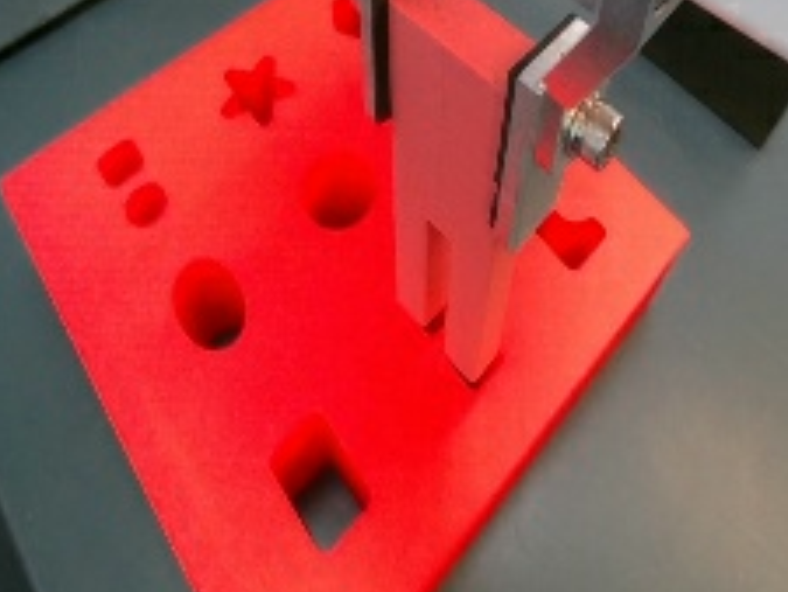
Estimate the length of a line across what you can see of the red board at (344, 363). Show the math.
Actual span ≈ 23.5 cm
Opposite edges: (55, 148), (507, 485)
Apparent span = √((507 − 55)² + (485 − 148)²) = 564 px
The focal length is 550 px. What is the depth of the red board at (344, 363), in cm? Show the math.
Depth = focal length × actual span ÷ apparent span = 550 × 23.5 ÷ 564 = 22.9 cm
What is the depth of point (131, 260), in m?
0.234
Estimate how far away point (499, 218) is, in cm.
13.0
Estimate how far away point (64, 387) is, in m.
0.261
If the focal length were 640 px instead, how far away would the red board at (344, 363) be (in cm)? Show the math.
Depth = focal length × actual span ÷ apparent span = 640 × 23.5 ÷ 564 = 26.7 cm
